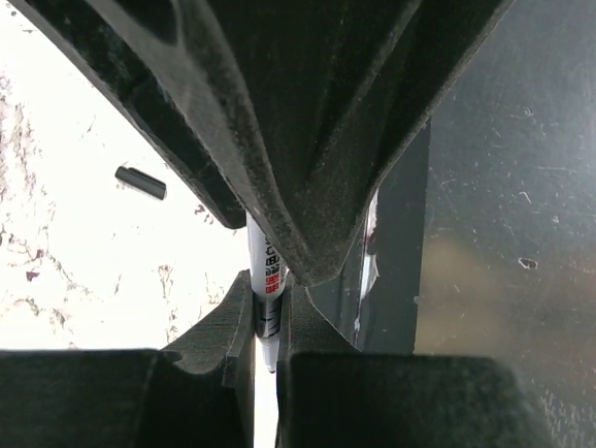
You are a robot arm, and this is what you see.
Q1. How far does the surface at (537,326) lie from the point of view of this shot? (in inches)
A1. The surface at (537,326) sits about 17.2 in away.

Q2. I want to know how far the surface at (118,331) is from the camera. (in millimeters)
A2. Roughly 313 mm from the viewpoint.

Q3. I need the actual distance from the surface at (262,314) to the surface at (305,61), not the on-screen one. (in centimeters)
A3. Estimated: 8.2 cm.

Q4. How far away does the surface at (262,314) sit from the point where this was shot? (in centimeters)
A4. It's roughly 12.0 cm from the lens.

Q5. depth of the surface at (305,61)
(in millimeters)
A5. Close to 56 mm.

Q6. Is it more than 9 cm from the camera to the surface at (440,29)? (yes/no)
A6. no

